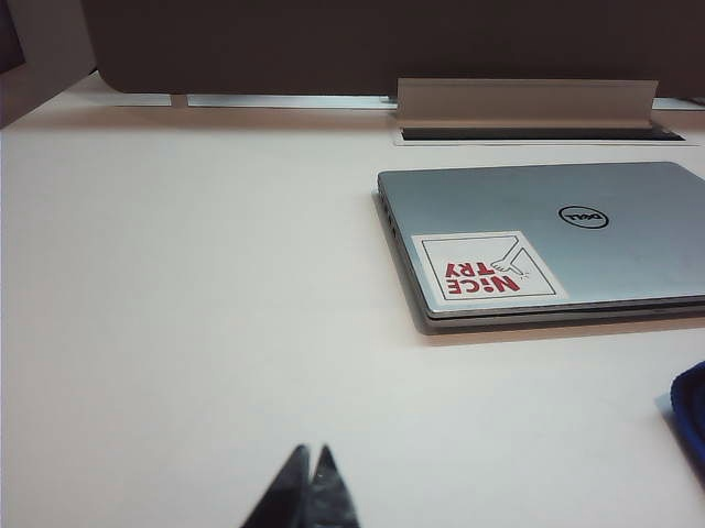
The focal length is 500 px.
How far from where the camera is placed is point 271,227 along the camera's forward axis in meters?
0.447

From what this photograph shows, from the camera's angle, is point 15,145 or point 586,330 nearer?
point 586,330

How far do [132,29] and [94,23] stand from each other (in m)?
0.051

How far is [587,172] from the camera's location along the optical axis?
1.674ft

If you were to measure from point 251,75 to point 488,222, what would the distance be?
46.2 cm

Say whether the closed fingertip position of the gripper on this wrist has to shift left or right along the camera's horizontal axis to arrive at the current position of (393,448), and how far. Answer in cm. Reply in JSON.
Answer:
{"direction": "right", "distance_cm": 2.6}

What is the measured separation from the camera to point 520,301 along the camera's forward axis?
328 mm

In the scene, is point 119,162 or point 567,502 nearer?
point 567,502

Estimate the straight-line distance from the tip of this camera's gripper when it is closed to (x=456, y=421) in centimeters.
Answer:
19.3

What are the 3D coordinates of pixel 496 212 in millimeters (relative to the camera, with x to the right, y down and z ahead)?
(116, -45, 431)

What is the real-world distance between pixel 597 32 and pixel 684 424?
1.979 feet

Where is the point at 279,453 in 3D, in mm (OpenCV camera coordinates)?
(-42, 95, 254)

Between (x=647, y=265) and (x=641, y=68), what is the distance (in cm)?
48.6

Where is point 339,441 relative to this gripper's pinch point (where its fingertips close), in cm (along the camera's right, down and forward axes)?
(-0.2, 5.4, 16.5)

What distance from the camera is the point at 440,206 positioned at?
0.441 metres

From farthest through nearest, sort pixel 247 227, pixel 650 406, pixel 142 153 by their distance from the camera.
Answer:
pixel 142 153 > pixel 247 227 > pixel 650 406

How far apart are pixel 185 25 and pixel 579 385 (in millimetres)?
658

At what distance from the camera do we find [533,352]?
318 millimetres

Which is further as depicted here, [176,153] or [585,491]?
[176,153]

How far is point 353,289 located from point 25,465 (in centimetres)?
21.7

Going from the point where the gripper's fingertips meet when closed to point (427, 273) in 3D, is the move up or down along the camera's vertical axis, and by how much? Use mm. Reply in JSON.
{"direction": "up", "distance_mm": 32}

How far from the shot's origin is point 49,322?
0.334 metres

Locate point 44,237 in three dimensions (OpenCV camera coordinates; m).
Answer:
(-0.269, -0.024, 0.426)

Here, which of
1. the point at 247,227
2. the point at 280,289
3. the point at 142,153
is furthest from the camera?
the point at 142,153

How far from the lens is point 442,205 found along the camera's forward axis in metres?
0.441

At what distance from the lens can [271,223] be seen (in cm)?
45.3

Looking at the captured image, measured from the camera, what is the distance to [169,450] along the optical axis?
0.254 metres
